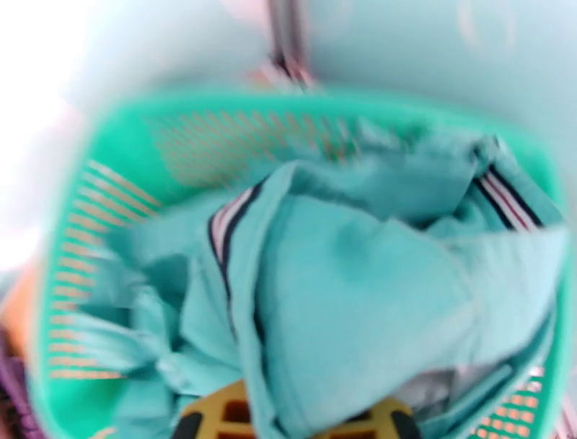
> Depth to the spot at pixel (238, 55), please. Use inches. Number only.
12.5
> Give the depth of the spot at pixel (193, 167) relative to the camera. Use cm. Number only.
23.7
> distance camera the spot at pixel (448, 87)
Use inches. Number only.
8.0
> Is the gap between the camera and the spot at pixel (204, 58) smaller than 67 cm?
Yes.
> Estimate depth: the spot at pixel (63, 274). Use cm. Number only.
16.2
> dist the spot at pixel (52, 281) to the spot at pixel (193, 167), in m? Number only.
0.147
